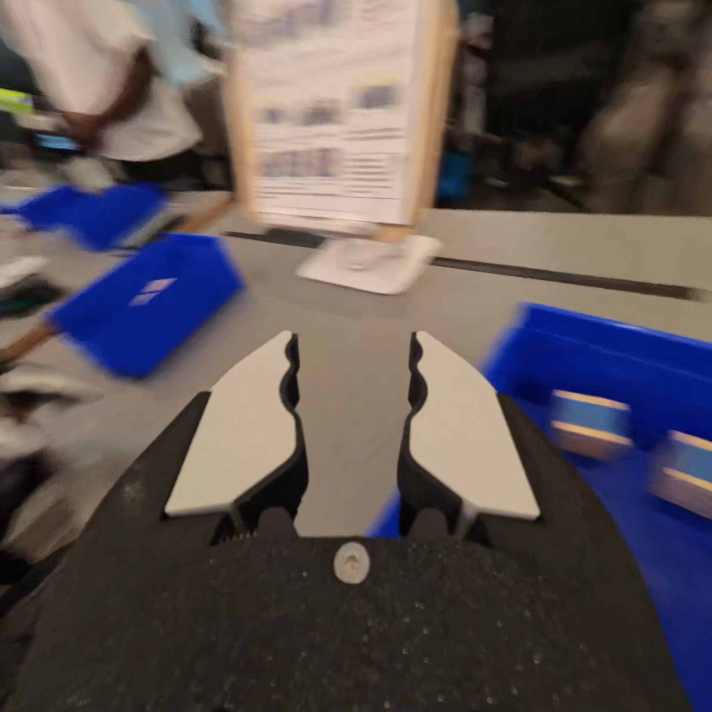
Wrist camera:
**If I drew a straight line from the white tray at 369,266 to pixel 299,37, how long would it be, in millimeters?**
300 mm

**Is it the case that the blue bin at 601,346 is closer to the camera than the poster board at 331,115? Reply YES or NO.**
YES

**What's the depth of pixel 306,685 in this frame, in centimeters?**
3.8 cm

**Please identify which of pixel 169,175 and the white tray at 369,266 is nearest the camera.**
the white tray at 369,266

